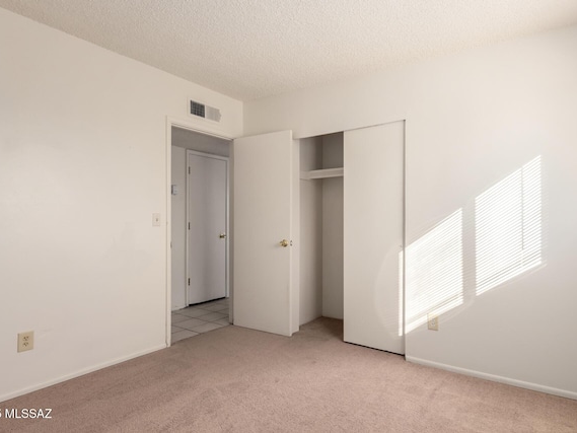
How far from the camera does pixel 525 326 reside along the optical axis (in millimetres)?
2508

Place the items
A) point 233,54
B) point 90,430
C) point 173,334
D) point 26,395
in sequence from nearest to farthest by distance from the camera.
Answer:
point 90,430 < point 26,395 < point 233,54 < point 173,334

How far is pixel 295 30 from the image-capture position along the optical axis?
254 cm

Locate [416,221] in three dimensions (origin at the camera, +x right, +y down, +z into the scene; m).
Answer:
(1.05, 0.04, 2.98)

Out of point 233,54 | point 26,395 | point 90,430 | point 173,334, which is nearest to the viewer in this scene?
point 90,430

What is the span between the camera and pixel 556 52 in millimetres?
2457

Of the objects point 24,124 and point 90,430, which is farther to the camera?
point 24,124

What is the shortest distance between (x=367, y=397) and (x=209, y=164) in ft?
13.4

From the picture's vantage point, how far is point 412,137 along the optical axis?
3006 millimetres

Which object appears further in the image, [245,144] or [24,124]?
[245,144]

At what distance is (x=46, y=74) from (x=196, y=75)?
4.05 feet

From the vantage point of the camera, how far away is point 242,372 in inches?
107

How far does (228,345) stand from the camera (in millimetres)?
3346

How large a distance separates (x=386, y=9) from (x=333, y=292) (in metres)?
3.00

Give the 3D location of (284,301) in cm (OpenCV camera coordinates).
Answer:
(-4, 86, 365)

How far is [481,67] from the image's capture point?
272 cm

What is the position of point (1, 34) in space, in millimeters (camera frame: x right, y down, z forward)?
(-1839, -1163, 2319)

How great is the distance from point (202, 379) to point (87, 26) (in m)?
2.62

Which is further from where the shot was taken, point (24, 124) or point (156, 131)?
point (156, 131)

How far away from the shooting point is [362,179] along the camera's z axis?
10.8 ft

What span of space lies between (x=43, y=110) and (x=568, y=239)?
3.67 metres

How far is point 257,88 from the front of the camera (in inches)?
146

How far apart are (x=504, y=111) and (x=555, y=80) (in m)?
0.34
